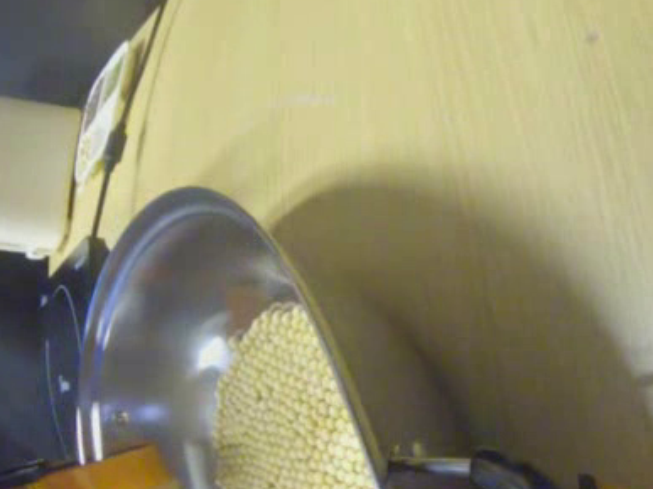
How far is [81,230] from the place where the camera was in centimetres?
64.4

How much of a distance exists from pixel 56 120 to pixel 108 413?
0.627 m

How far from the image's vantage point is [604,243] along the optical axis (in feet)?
0.490

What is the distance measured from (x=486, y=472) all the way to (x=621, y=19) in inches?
6.68

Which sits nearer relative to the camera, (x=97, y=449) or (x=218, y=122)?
(x=97, y=449)

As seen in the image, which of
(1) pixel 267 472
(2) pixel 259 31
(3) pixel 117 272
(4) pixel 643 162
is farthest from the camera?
(2) pixel 259 31

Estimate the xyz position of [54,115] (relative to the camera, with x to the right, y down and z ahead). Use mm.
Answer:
(-436, -220, 744)

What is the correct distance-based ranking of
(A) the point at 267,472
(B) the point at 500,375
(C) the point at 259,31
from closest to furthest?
1. (B) the point at 500,375
2. (A) the point at 267,472
3. (C) the point at 259,31

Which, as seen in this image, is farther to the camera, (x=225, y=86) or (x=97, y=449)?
(x=225, y=86)

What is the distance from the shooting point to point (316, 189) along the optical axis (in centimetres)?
26.7

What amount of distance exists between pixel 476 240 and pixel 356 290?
2.64 inches

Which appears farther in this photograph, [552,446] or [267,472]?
[267,472]

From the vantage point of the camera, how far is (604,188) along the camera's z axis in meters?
0.152

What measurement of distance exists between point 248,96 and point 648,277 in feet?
0.920

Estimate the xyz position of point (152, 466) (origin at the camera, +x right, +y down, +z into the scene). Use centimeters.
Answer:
(-10.6, 13.4, 27.1)

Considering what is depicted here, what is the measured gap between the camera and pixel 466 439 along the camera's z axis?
0.177 metres

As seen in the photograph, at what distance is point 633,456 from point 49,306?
0.577 meters

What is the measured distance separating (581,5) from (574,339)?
0.138m

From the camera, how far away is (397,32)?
241 millimetres

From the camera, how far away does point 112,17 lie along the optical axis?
1.987ft

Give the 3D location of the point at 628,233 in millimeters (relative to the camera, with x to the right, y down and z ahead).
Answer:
(89, -5, 144)

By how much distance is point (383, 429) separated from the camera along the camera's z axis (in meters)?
0.122

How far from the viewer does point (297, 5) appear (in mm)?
322
